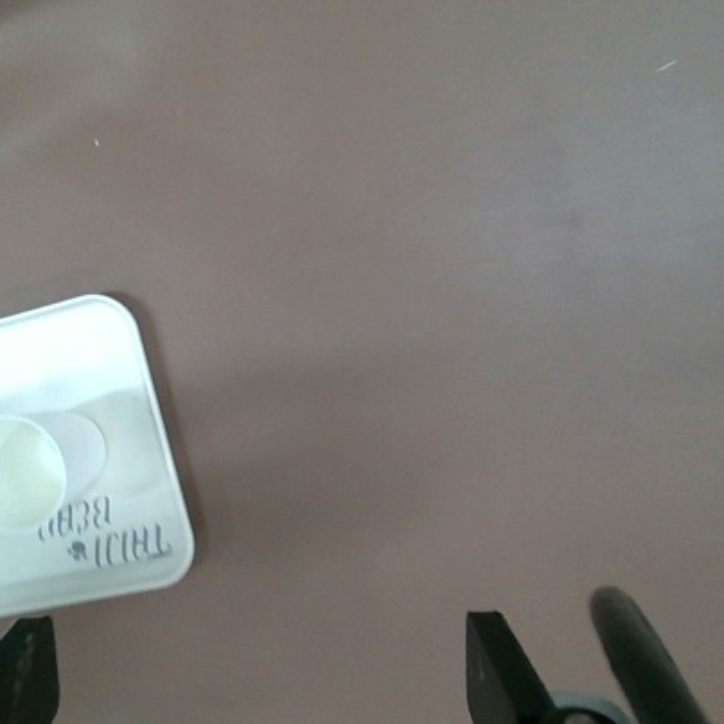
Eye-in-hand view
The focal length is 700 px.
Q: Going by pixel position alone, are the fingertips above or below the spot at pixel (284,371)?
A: below
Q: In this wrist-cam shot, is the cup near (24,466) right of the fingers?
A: no
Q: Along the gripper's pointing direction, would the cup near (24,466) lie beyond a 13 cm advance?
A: yes
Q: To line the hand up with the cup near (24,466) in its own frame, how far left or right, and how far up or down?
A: 18.0 cm to the left; 4.2 cm down
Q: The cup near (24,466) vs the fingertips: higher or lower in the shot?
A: higher
